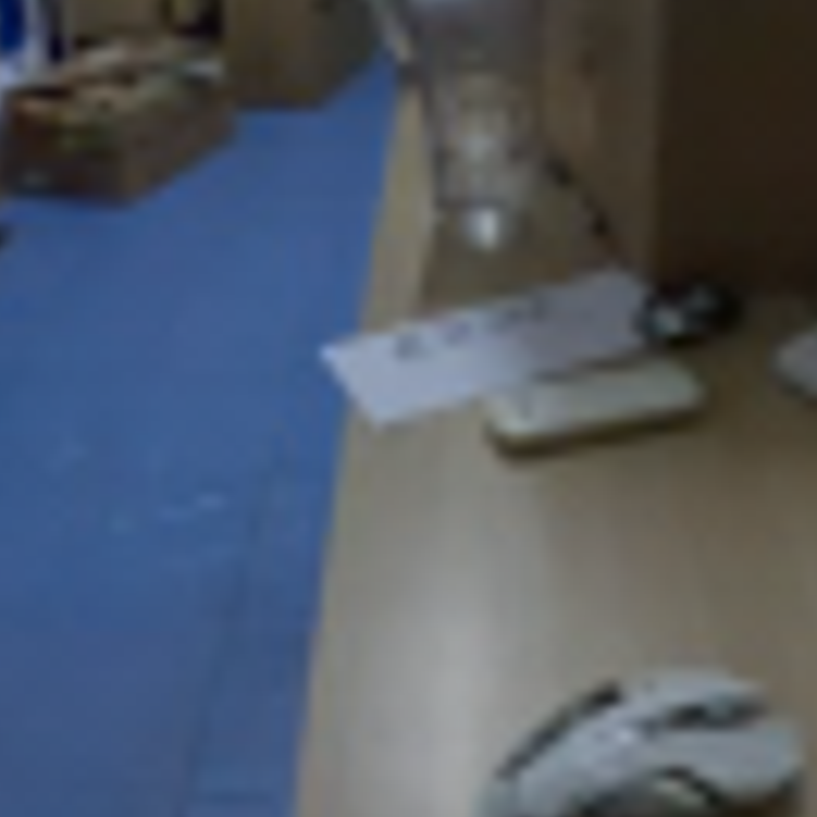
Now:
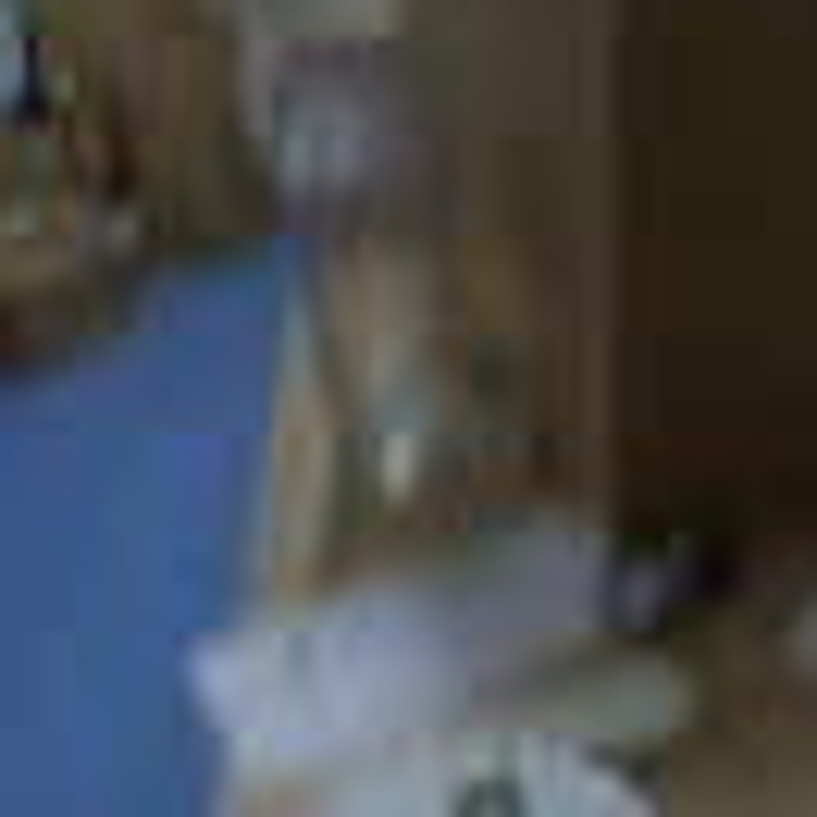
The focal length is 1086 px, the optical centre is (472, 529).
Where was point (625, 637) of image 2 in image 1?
[654, 346]
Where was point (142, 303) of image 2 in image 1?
[226, 136]
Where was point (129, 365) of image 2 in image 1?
[214, 192]
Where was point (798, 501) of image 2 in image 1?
[798, 270]
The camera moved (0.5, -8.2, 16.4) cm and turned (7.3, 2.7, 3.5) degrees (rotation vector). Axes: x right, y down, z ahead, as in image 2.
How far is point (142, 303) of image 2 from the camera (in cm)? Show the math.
In image 1: (226, 136)
Lens distortion: too large to triangulate
Depth ≈ 285.9 cm
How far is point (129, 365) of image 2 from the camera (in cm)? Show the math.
In image 1: (214, 192)
Lens distortion: too large to triangulate
Depth ≈ 257.1 cm
